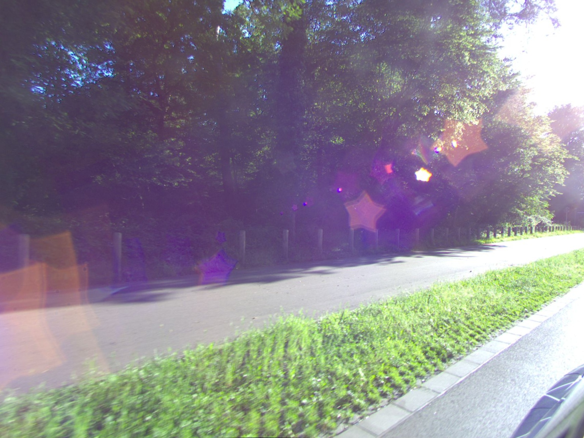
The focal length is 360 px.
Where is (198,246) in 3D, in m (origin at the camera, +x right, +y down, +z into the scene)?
(-2.58, 0.73, 9.73)

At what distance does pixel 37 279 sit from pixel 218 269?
373 centimetres

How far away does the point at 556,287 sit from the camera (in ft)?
26.8

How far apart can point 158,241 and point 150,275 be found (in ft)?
7.59

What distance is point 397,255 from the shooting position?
13.0 meters

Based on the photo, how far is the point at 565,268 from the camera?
11.0 m

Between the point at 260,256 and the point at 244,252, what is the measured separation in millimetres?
481

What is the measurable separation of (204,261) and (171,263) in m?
0.90

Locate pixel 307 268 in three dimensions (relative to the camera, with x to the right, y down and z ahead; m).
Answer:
(0.37, 1.23, 9.37)

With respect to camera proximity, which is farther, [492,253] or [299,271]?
[492,253]

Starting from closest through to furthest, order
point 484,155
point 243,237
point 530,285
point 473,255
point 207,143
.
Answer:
1. point 530,285
2. point 243,237
3. point 473,255
4. point 207,143
5. point 484,155

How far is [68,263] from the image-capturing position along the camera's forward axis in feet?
24.4

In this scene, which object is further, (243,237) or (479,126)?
(479,126)

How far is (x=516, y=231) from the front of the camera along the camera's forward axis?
29.5 metres

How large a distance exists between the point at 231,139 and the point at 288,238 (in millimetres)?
7363

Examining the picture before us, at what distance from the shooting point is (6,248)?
6599 millimetres

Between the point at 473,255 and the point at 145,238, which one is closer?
the point at 145,238

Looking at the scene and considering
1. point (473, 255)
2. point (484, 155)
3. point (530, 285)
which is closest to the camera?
point (530, 285)

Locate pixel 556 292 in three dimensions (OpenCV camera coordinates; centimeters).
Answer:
(541, 144, 790)

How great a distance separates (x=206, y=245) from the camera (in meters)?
9.88

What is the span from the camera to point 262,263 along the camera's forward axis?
9.74 m

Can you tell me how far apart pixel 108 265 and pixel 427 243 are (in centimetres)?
1433

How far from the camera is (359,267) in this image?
32.9 ft
